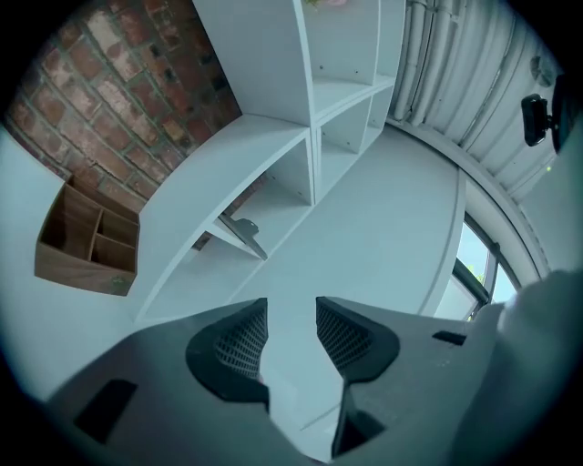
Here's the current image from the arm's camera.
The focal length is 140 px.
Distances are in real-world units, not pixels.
The spot at pixel (x=210, y=136) and the spot at pixel (x=326, y=285) are 79 cm apart.
Of the spot at pixel (x=210, y=136) and the spot at pixel (x=326, y=285), the more distant from the viewpoint is the spot at pixel (x=326, y=285).
The actual distance between the spot at pixel (x=242, y=276) and the spot at pixel (x=378, y=298) is close to 66 cm.
In this image, the depth of the spot at pixel (x=283, y=222) is roughly 46 cm.
Along the camera's viewing axis, the spot at pixel (x=392, y=174) is 85 cm out.
Between the spot at pixel (x=313, y=137) and the spot at pixel (x=242, y=276), the lens is nearest to the spot at pixel (x=313, y=137).
The spot at pixel (x=313, y=137) lies at a distance from the spot at pixel (x=392, y=174) of about 95 cm.
The scene depth at the spot at pixel (x=378, y=298) is 60 cm.
